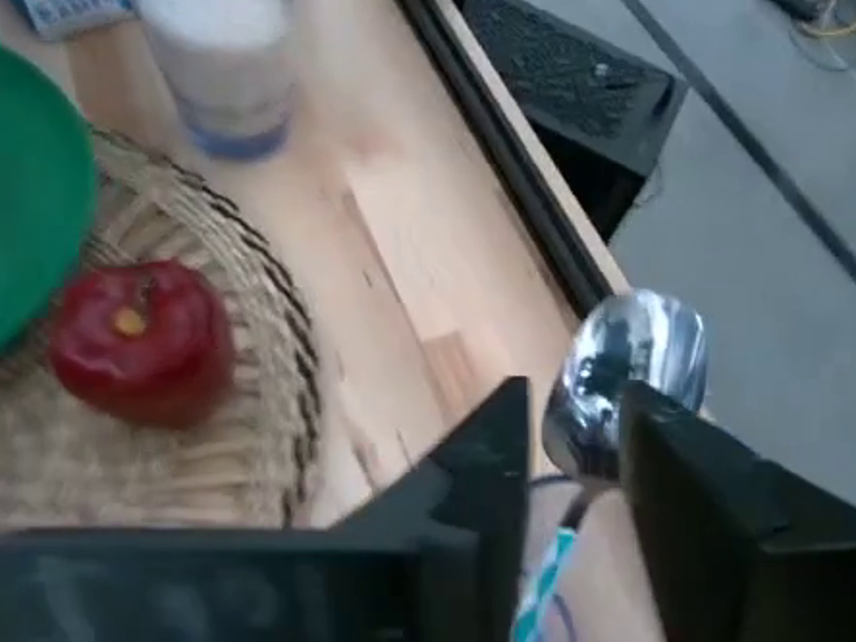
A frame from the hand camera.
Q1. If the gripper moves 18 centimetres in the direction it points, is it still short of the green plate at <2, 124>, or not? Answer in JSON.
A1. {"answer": true}

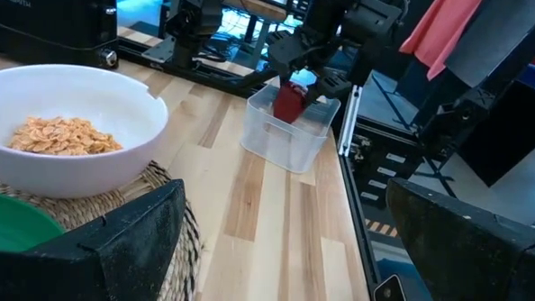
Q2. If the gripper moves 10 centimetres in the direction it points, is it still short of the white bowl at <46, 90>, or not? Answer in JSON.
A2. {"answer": true}

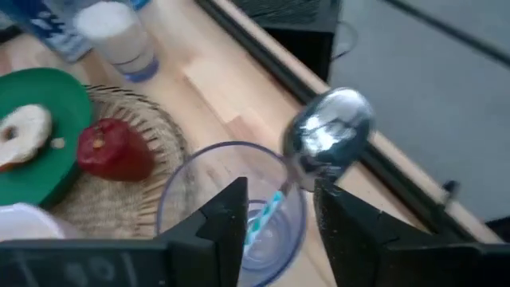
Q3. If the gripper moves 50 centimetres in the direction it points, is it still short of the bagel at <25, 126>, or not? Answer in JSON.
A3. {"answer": false}

